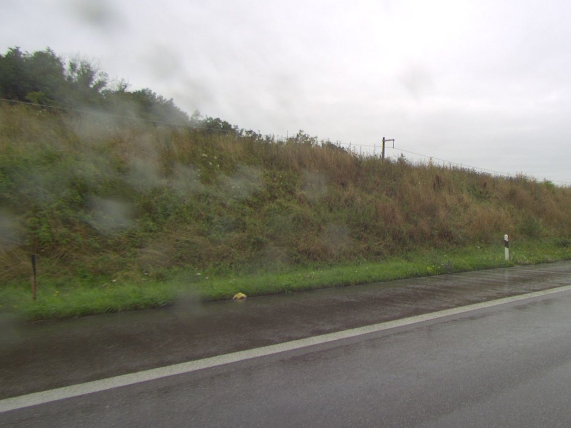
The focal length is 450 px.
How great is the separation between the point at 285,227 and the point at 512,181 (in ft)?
77.6

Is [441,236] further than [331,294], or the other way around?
[441,236]

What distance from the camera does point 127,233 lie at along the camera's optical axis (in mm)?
12137

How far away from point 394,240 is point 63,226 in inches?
432

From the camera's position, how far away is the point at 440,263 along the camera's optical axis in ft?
44.3

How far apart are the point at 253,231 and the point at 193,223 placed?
70.0 inches

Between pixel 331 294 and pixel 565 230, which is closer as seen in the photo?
pixel 331 294

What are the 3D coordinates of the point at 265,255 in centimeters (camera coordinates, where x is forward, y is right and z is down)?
(1363, -57, 119)

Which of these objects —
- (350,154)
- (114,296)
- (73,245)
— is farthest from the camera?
(350,154)

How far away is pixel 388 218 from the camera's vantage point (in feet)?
58.0

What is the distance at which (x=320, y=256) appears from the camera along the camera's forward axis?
48.1ft

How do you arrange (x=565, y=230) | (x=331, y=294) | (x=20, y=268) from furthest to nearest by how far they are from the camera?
(x=565, y=230) → (x=20, y=268) → (x=331, y=294)

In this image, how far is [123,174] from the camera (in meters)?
14.8

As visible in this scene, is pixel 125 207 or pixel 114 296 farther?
pixel 125 207

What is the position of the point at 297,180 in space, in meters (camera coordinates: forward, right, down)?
(17.89, 0.49, -1.27)

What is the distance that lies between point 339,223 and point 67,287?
29.6 feet

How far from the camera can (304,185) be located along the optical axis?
19.0 meters

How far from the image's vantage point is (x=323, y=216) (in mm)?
16145

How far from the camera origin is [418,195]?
2058 centimetres

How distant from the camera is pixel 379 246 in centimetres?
1630

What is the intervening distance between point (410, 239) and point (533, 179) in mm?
21977

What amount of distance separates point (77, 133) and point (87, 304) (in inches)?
345

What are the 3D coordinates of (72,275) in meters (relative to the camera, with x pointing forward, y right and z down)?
(10.55, -4.67, 1.32)
